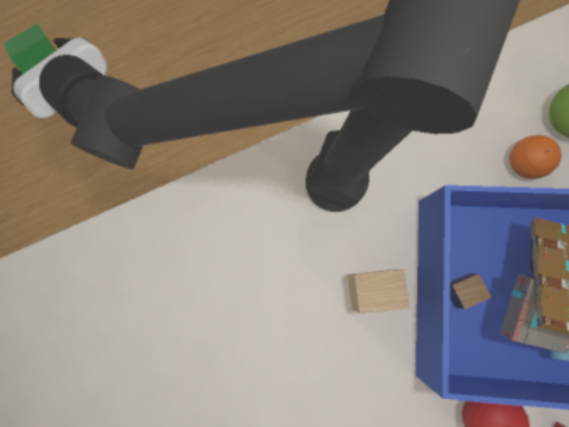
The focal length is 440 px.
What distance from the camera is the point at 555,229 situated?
60.9cm

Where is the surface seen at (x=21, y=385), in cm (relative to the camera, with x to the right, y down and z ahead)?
(-42.8, 28.0, 67.1)

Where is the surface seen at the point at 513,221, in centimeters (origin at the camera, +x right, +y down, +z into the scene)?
(33.2, 1.2, 69.2)

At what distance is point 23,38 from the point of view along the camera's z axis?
591mm

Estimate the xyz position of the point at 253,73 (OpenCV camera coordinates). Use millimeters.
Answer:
(-24, -102, 328)

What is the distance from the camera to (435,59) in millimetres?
244

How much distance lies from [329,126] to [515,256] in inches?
13.10

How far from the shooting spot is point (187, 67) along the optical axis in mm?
1416

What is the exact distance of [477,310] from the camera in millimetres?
675

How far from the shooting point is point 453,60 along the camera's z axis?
0.244m

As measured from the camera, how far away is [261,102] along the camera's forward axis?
33.0 cm

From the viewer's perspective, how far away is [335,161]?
1.683ft

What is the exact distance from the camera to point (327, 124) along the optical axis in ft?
2.364

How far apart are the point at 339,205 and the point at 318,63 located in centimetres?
38.6
